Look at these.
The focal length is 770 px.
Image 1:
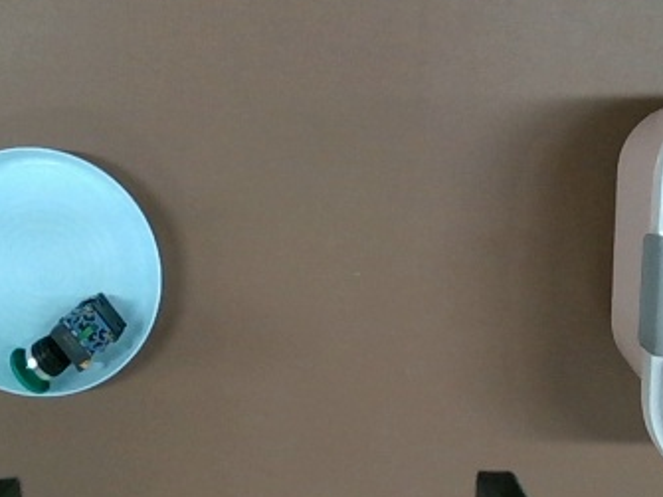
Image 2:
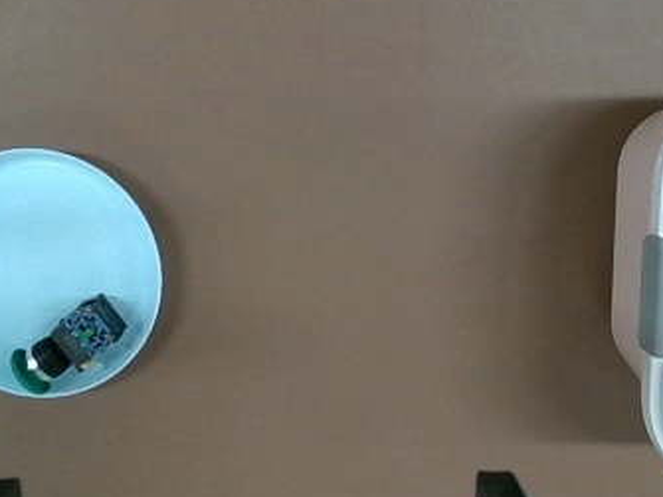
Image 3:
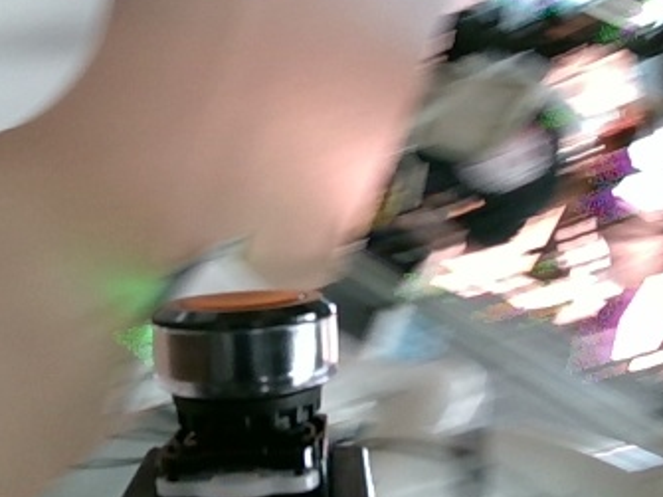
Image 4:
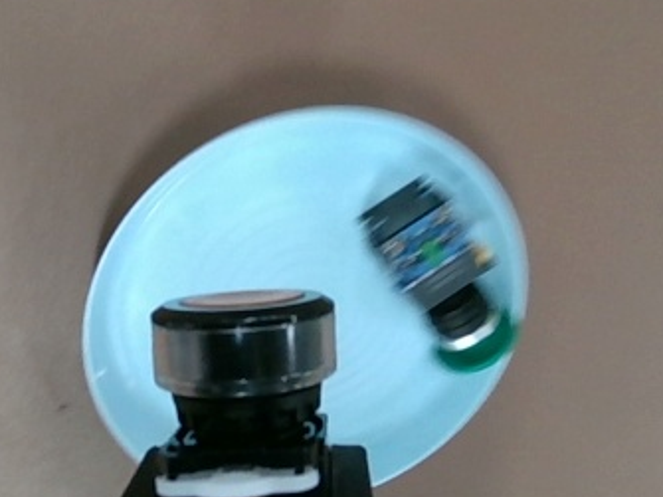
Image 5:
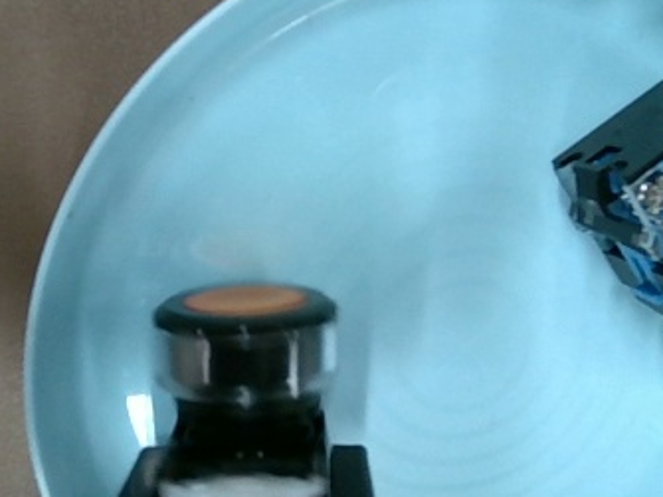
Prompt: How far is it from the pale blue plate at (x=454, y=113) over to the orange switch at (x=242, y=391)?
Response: 2.8 in.

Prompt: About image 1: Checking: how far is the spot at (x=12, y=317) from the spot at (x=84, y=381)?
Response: 2.9 in.

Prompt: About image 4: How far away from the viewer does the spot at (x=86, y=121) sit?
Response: 10.7 in.

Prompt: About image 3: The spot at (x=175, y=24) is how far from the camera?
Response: 26.6 in.

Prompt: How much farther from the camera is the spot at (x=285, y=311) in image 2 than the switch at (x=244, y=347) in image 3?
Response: 16.9 in.

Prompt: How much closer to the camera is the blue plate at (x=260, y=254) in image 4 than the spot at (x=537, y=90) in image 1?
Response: 8.8 in.

